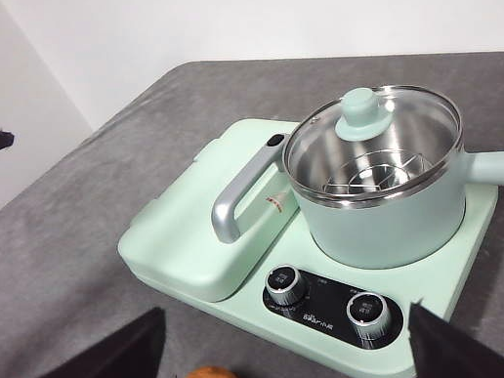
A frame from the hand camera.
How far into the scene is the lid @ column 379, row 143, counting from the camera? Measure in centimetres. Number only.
37.8
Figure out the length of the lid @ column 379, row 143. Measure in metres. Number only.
0.153
